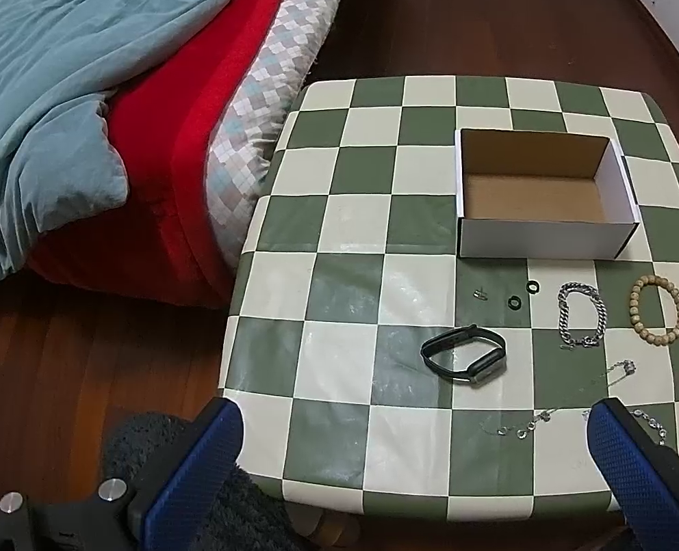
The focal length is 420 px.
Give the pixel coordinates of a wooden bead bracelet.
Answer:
(656, 309)

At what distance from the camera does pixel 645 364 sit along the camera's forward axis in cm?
32.5

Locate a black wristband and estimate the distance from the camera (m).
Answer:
(465, 355), 0.376 m

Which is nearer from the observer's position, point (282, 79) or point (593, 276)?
point (593, 276)

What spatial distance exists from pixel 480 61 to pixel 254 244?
3.806ft

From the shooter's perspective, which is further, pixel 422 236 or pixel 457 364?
pixel 422 236

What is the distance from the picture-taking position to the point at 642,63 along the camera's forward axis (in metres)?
1.126

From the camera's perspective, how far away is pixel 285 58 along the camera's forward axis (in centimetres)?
67.5

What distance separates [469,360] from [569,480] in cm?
14.9

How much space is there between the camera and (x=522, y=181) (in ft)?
1.480

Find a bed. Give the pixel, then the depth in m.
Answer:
[136,40], 0.610 m

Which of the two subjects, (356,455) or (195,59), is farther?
(195,59)

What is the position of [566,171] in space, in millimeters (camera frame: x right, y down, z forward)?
(264, -126, 433)

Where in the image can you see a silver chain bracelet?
[581,316]

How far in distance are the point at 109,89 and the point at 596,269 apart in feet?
2.588

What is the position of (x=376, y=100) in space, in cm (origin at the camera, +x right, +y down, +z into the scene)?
(4.6, -25.1, 56.6)

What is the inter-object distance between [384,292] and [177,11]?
2.271ft

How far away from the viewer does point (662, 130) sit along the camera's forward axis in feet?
1.462

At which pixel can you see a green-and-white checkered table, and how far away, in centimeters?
[341,238], 46.6 centimeters

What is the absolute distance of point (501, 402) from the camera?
34.8cm

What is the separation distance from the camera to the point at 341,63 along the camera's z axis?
53.44 inches

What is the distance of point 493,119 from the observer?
508 mm
